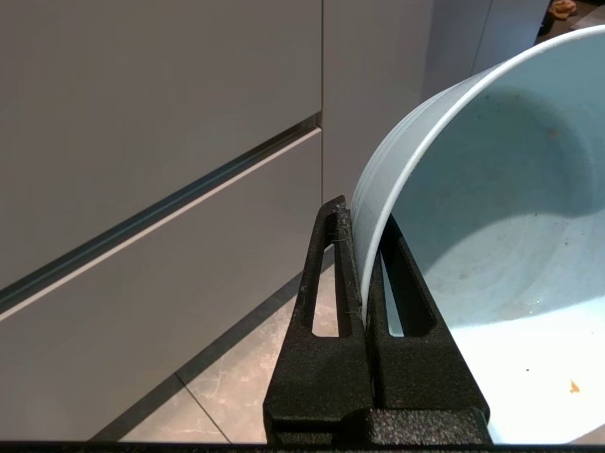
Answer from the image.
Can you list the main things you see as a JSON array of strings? ["light blue bucket-like container", "grey cabinet fronts", "tiled floor", "black gripper fingers"]
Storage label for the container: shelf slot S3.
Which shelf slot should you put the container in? The container should go in shelf slot S3.
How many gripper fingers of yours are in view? Two fingers
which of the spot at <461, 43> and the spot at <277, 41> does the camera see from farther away the spot at <461, 43>
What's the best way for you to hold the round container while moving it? Grip the rim firmly and move slowly
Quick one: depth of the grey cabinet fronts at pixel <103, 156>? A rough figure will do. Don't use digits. forty-two centimetres
